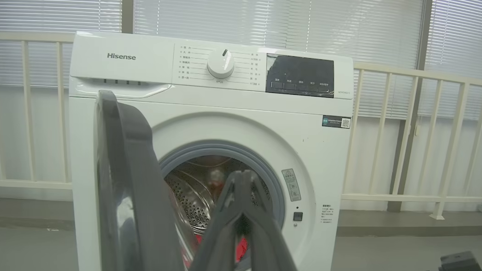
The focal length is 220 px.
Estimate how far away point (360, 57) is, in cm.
116.9
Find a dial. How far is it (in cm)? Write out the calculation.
Pixel: (220, 60)
Edges: (220, 48), (220, 78)
Size in pixels = 78 - 48 = 30 px
True size: about 5.9 cm
Distance = focal length * true size / size in pixels = 220 * 5.9 / 30 = 43.3 cm
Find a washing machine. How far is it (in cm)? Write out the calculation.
Pixel: (240, 107)
Edges: (72, 171), (343, 178)
Size in pixels = sqrt((343 - 72)^2 + (178 - 171)^2) = 271 px
True size: about 55.8 cm
Distance = focal length * true size / size in pixels = 220 * 55.8 / 271 = 45.3 cm
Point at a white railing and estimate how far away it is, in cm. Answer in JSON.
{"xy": [439, 198], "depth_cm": 126.8}
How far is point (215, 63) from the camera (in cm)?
43.2
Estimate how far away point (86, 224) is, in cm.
45.0
